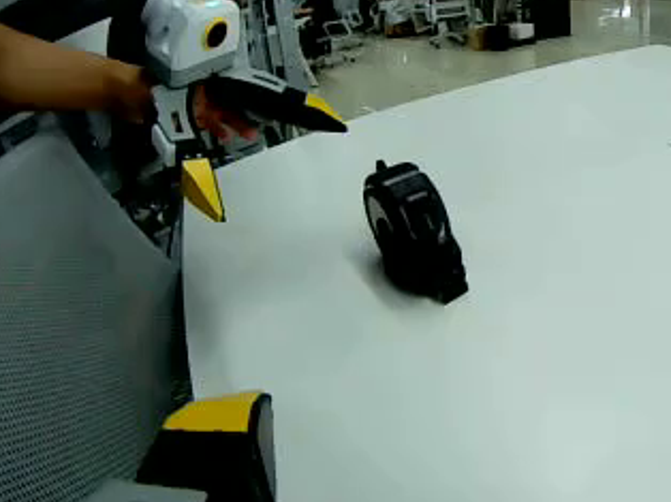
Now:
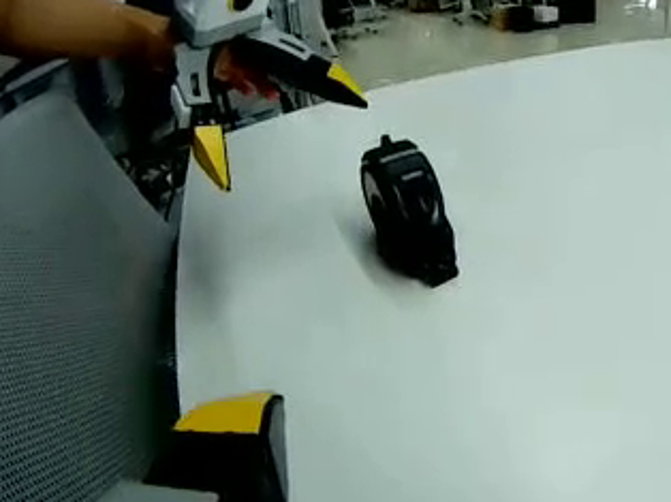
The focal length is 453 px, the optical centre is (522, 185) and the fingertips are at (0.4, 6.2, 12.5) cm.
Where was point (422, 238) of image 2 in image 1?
[430, 256]
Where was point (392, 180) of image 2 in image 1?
[397, 202]
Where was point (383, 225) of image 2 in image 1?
[389, 246]
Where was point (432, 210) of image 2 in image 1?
[439, 228]
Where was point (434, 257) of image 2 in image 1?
[443, 274]
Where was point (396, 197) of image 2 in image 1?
[402, 218]
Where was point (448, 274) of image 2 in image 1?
[458, 290]
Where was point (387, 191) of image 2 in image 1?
[393, 213]
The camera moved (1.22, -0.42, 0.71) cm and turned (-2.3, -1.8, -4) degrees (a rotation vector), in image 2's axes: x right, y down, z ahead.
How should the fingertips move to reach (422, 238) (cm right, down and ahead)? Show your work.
In image 1: (430, 256)
Lens distortion: small
With the camera's turn undone = (430, 256) rotated by (2.3, 1.8, 4) degrees = (441, 231)
Shift in x = 441 - 422 = 19 px
Pixels from centre = 441 - 522 = -81 px
Depth = (focal length · move right - pixels from centre · move ahead) / shift = (453 · 1.22 - (-81) · 0.71) / 19 = (552.66 - (-57.51)) / 19 = 610.17 / 19 = 32.1 cm
Right of the camera ≈ -7.3 cm
Down from the camera ≈ 3.8 cm
Offset = (right, down, depth) - fingertips = (-7.3, 3.8, 32.1) - (0.4, 6.2, 12.5) = (-7.7, -2.4, 19.6) cm
Between the fingers? no
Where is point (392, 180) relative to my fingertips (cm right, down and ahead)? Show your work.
In image 1: (397, 202)
Lens distortion: small
With the camera's turn undone = (397, 202) rotated by (2.3, 1.8, 4) degrees = (412, 176)
Shift in x = 412 - 392 = 20 px
Pixels from centre = 412 - 522 = -110 px
Depth = (focal length · move right - pixels from centre · move ahead) / shift = (453 · 1.22 - (-110) · 0.71) / 20 = (552.66 - (-78.1)) / 20 = 630.76 / 20 = 31.5 cm
Right of the camera ≈ -9.4 cm
Down from the camera ≈ -0.4 cm
Offset = (right, down, depth) - fingertips = (-9.4, -0.4, 31.5) - (0.4, 6.2, 12.5) = (-9.8, -6.6, 19.0) cm
Between the fingers? no
